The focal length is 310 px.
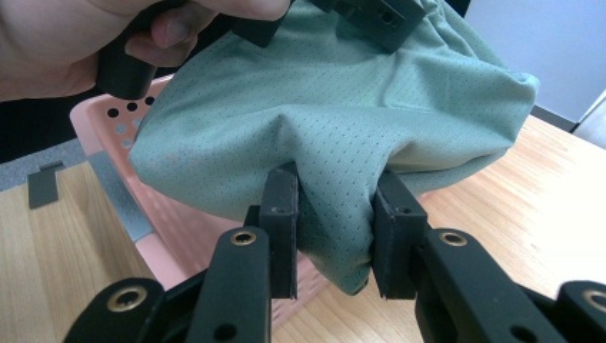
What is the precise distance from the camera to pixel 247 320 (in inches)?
1.89

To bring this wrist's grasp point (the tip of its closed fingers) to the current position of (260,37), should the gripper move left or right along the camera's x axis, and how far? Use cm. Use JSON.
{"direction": "left", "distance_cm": 2.6}

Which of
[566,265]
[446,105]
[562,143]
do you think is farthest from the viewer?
[562,143]

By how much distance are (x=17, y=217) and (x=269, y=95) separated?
10.50 inches

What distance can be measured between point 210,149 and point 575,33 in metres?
1.787

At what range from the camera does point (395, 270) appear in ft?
0.247

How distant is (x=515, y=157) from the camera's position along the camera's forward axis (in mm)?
347

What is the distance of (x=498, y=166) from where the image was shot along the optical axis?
0.335 meters

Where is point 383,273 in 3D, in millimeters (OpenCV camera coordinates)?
(20, 26, 78)

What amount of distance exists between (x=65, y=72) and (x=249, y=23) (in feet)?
0.269

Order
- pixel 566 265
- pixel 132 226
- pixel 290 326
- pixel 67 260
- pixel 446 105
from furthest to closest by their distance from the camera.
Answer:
pixel 566 265
pixel 67 260
pixel 290 326
pixel 132 226
pixel 446 105

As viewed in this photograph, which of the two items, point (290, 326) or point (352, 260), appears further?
point (290, 326)

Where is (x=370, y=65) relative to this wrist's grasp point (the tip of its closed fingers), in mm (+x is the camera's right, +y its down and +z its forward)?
(20, -52, 20)

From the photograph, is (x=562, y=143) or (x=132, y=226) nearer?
(x=132, y=226)

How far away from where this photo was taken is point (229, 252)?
0.209ft

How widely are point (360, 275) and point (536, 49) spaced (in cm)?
182.1

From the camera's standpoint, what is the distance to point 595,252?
0.865 ft

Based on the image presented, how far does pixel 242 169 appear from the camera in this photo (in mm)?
101

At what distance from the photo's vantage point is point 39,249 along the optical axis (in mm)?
236

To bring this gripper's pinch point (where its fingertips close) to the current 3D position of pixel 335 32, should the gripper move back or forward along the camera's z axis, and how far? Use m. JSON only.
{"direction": "forward", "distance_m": 0.025}

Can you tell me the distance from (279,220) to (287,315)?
156 mm

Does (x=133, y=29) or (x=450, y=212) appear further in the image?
(x=450, y=212)

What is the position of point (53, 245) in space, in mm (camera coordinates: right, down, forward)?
(-193, 57, 239)

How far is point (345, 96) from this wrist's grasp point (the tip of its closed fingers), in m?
0.039

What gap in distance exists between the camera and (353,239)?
82 mm

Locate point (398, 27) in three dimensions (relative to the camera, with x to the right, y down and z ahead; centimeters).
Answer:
(3.9, -5.9, 12.8)

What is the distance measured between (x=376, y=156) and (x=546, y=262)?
25.9 cm
